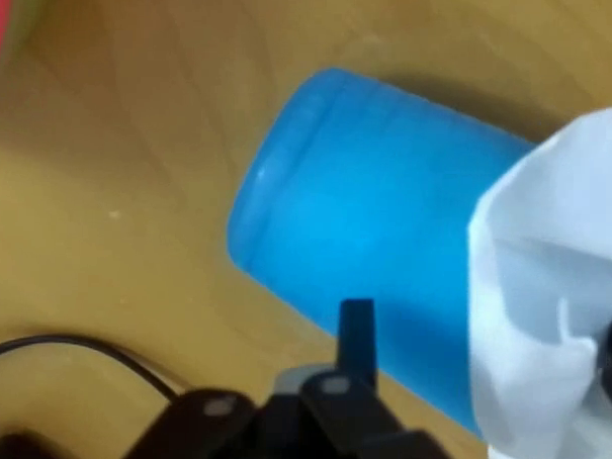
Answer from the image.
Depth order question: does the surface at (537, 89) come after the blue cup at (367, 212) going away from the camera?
Yes.

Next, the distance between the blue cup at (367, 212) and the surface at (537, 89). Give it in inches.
2.7 in.

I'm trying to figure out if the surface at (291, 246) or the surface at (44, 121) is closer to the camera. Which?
The surface at (291, 246).

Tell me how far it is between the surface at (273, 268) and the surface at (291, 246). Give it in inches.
0.4 in.

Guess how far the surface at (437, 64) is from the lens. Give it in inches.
8.0 in.

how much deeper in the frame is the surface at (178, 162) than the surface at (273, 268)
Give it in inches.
1.7 in.

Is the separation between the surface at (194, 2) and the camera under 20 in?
Yes.

